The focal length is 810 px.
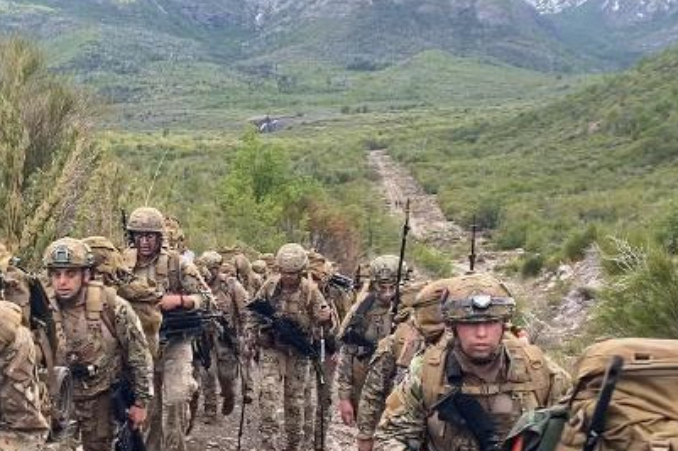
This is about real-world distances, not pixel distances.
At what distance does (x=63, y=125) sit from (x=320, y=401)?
6236mm

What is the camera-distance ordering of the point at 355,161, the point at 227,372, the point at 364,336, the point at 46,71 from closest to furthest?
the point at 364,336 → the point at 227,372 → the point at 46,71 → the point at 355,161

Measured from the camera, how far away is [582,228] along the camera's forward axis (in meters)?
21.1

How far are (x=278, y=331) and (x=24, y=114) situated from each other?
5335 millimetres

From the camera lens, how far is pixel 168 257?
7.92 m

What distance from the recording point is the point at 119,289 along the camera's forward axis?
6.53m

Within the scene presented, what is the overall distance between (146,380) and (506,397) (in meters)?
2.64

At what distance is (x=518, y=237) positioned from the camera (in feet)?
82.3

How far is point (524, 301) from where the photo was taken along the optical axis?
16595 millimetres

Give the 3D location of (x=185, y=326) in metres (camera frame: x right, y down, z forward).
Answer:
(-1.47, 0.97, 7.59)

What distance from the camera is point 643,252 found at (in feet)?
36.3

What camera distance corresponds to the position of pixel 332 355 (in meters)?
9.68

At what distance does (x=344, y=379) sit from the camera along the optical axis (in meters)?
9.53

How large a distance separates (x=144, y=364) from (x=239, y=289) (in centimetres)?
482

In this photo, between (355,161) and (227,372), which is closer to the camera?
(227,372)

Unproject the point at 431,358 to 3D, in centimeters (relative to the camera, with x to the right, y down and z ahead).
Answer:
(45, 67, 417)

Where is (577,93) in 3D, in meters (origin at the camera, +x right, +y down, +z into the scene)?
(15.47, -8.72, 55.39)

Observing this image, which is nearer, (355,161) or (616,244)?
(616,244)

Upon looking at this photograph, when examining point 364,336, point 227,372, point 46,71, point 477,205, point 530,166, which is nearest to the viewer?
point 364,336

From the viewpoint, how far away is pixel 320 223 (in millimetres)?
22724

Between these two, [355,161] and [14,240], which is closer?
[14,240]

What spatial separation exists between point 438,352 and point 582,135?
41.1 m

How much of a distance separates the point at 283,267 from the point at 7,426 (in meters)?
5.42
